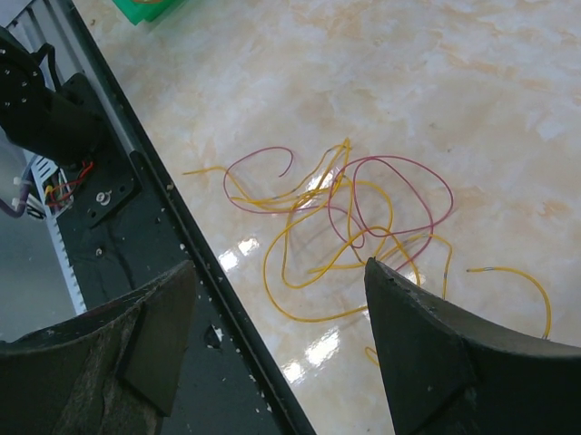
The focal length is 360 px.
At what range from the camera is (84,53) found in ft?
1.445

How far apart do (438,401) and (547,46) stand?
0.894 feet

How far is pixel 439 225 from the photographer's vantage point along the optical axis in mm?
241

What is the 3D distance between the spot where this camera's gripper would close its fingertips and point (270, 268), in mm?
131

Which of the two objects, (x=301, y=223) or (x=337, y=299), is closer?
(x=337, y=299)

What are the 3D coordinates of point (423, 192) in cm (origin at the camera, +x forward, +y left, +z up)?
(25.0, -9.4, 2.0)

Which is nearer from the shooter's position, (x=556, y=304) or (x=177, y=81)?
(x=556, y=304)

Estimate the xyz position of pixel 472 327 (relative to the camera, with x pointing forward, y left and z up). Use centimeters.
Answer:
(8.1, -4.2, -2.5)

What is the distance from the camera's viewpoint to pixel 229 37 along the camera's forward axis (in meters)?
0.356

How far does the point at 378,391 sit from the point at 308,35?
0.975 feet

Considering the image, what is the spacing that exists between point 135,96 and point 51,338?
37.3cm

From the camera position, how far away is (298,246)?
274 mm

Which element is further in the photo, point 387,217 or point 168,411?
point 387,217

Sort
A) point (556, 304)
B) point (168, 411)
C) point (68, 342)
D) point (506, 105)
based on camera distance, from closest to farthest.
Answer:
point (68, 342), point (168, 411), point (556, 304), point (506, 105)

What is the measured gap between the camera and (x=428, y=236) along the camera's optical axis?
0.793 ft

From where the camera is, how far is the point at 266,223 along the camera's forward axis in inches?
11.38

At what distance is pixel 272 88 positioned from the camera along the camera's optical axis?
321 millimetres

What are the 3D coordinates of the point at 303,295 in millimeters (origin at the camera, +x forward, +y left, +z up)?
(263, -10, -56)

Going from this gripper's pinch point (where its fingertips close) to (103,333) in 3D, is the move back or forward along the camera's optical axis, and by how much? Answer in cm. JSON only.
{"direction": "back", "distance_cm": 7.4}

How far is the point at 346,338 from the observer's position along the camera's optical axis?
0.802 feet

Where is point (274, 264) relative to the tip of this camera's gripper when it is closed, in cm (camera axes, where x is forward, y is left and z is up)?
(12.9, 0.9, -1.4)

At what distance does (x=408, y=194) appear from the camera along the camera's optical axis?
254 millimetres

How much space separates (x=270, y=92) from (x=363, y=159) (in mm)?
112

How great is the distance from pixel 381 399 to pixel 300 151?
191 millimetres

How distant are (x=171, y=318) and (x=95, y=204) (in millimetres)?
286

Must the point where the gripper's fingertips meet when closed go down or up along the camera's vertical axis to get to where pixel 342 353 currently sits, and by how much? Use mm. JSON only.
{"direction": "down", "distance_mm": 71}

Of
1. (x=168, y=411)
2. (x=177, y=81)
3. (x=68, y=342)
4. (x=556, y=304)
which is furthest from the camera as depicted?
(x=177, y=81)
